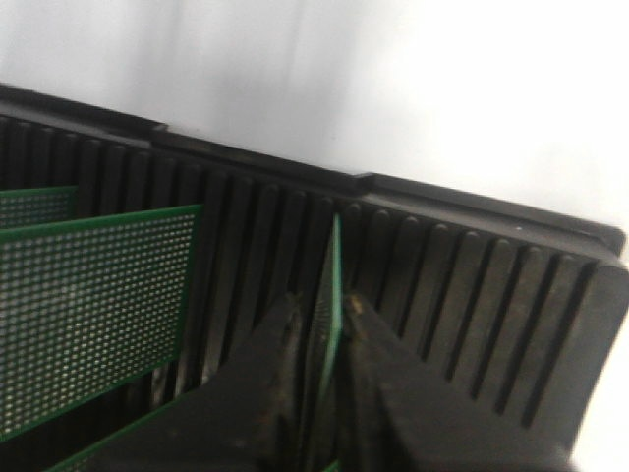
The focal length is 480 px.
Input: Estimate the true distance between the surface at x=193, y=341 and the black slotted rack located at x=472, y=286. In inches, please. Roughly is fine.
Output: Best guess: 4 inches.
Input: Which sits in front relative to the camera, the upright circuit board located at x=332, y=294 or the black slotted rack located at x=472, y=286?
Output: The upright circuit board is closer.
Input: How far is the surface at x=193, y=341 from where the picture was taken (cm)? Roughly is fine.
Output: Around 17 centimetres.
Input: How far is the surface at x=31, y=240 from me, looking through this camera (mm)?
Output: It's roughly 114 millimetres from the lens.
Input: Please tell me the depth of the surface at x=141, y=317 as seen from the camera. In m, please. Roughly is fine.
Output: Close to 0.15 metres.
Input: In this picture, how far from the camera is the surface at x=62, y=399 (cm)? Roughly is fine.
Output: It's 14 centimetres away.
